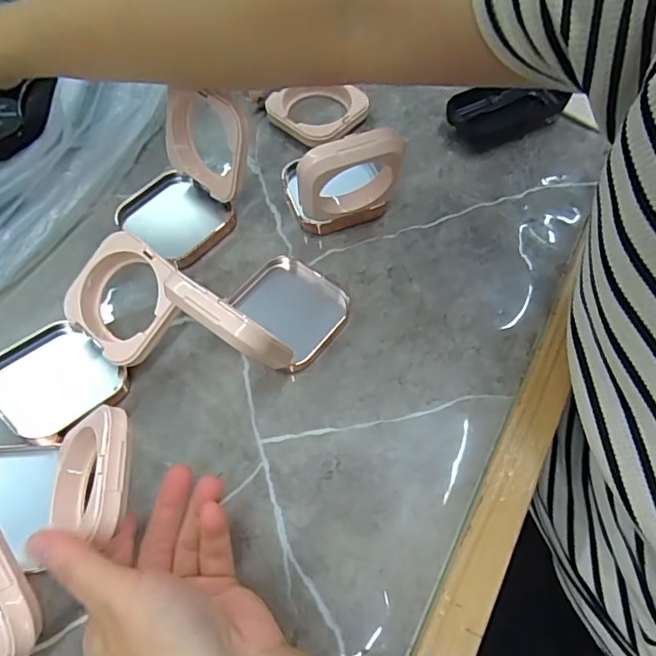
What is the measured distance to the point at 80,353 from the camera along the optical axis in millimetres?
387

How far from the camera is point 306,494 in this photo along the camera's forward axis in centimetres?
32.9

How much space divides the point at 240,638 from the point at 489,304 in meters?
0.280

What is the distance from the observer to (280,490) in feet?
1.085

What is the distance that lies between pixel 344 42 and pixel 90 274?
22.5 cm

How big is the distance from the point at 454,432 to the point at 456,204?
7.91 inches

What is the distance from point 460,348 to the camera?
37.4 cm

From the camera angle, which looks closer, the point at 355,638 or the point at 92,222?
the point at 355,638

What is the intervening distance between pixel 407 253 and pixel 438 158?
0.109 metres

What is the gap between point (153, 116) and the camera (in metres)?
0.474

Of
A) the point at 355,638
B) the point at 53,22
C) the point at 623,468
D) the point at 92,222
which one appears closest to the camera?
the point at 623,468

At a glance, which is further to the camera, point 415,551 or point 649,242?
point 415,551

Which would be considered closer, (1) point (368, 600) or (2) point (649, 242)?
(2) point (649, 242)

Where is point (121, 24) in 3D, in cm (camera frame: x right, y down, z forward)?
(-12.0, -17.6, 32.1)

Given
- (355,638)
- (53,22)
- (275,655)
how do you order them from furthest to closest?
(53,22), (355,638), (275,655)

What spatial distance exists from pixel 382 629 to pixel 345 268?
252mm

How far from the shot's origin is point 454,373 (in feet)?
1.193

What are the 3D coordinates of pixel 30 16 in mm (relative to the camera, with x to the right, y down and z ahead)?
(-169, -176, 316)

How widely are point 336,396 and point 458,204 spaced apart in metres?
0.201

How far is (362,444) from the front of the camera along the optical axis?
0.343 metres

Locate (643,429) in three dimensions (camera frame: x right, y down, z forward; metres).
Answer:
(0.156, 0.050, 0.244)

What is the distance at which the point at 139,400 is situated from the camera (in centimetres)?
36.3

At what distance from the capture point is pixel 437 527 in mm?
316
